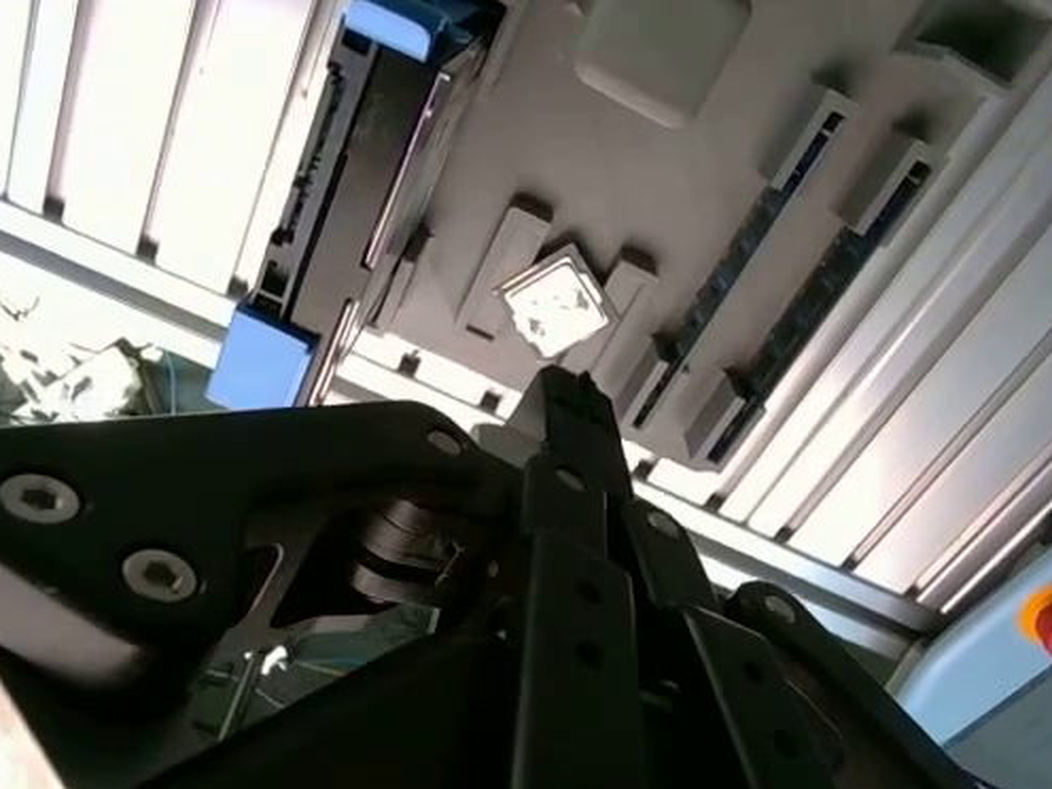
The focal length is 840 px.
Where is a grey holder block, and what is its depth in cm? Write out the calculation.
Location: (524, 228)
Opposite edges: (476, 333), (535, 204)
Apparent size = sqrt((535 - 476)**2 + (333 - 204)**2) = 142 px
Physical size ~ 5.6 cm
Distance = focal length * physical size / apparent size = 840 * 5.6 / 142 = 33.1 cm
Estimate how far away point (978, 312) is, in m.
0.347
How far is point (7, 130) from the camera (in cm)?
32.7
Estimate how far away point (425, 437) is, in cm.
11.6
